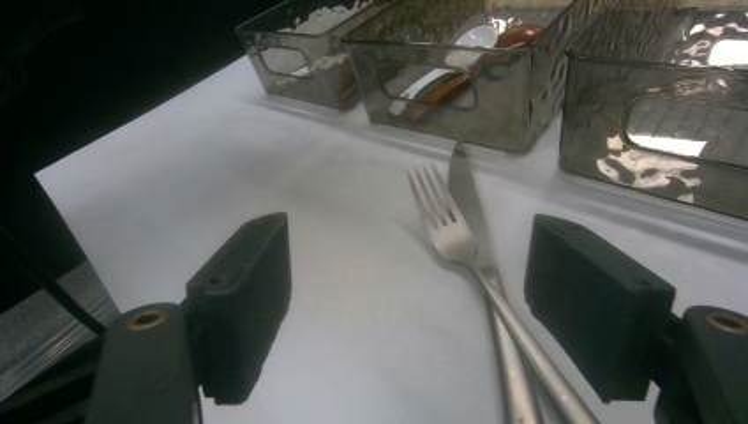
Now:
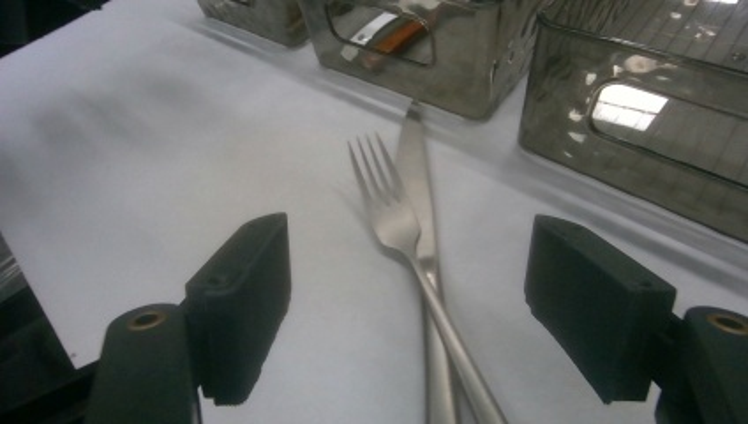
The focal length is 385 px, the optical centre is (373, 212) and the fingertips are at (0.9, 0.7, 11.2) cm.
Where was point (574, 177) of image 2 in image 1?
[617, 193]
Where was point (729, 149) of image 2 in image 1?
out of view
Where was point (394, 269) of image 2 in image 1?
[456, 280]
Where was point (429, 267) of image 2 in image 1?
[491, 275]
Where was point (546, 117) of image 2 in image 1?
[583, 141]
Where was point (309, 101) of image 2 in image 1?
[363, 150]
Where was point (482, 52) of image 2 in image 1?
[519, 93]
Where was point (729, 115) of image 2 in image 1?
out of view
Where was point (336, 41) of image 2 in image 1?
[385, 98]
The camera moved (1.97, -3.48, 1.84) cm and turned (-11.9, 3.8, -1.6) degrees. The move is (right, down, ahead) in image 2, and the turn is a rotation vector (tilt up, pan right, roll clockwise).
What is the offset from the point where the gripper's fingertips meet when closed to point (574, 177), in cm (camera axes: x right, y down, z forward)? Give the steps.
Same point in image 1: (617, 193)
Lens distortion: small
Corrected for the turn = (617, 193) rotated by (11.9, -3.8, 1.6) degrees = (591, 120)
Disparity in y = 120 - 177 = -57 px
Pixels from centre = 120 - 212 = -92 px
Depth = (focal length × move down - pixels from centre × move ahead) / disparity = (385 × (-3.48) - (-92) × 1.84) / (-57) = (-1339.8 - (-169.28)) / (-57) = -1170.52 / (-57) = 20.5 cm
Right of the camera = (x - centre x) × depth / focal length = (574 - 373) × 20.5 / 385 = 10.7 cm
Down from the camera = (y - centre y) × depth / focal length = (177 - 212) × 20.5 / 385 = -1.9 cm
From the fingertips = (right, down, depth) - fingertips = (10.7, -1.9, 20.5) - (0.9, 0.7, 11.2) = (9.8, -2.6, 9.3) cm
If I closed now, would that point be between the fingertips? no
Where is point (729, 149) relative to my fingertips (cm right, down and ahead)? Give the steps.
Same point in image 1: out of view, so can't triangulate
Estimated depth ≈ 18.1 cm
Right of the camera ≈ 16.9 cm
Down from the camera ≈ -3.0 cm
From the fingertips = (right, down, depth) - fingertips = (16.9, -3.0, 18.1) - (0.9, 0.7, 11.2) = (16.0, -3.7, 6.9) cm
If I closed now, would that point be between the fingertips? no
